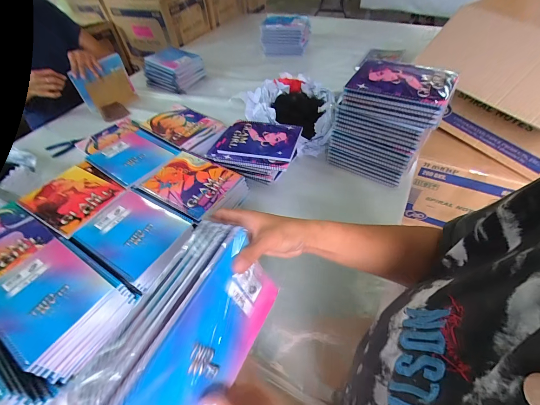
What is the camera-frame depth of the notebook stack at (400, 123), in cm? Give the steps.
Edges: (411, 63), (366, 177)
True size across the line of sight ≈ 30.1 cm
Size in pixels = √((411 - 366)² + (177 - 63)²) = 123 px
Focal length ≈ 260 px
Depth = focal length × true size / size in pixels = 260 × 30.1 / 123 = 63.6 cm
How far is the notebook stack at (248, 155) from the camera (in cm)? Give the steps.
Edges: (206, 152), (295, 152)
True size across the line of sight ≈ 25.1 cm
Size in pixels = 295 - 206 = 89 px
Depth = focal length × true size / size in pixels = 260 × 25.1 / 89 = 73.3 cm
